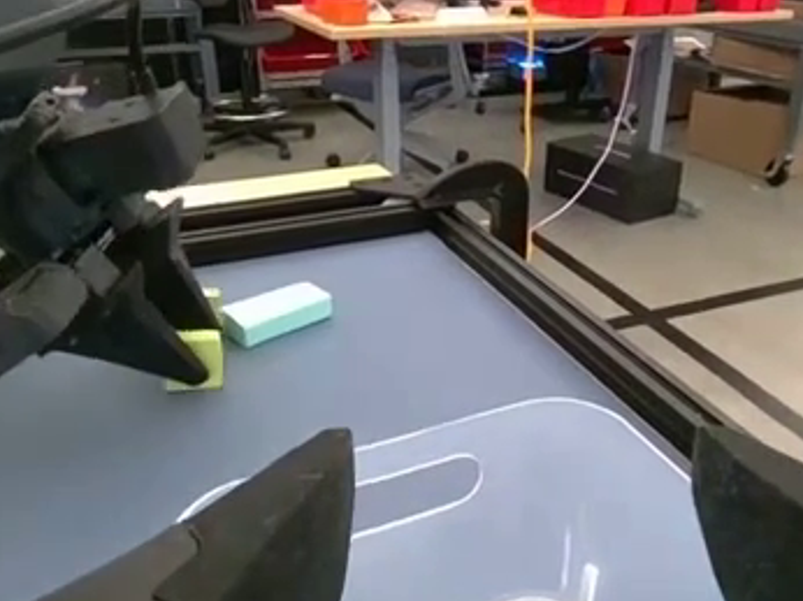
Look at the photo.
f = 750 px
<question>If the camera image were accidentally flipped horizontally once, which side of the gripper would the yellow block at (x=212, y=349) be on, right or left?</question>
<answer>right</answer>
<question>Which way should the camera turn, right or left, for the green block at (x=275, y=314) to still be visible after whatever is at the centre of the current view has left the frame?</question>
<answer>left</answer>
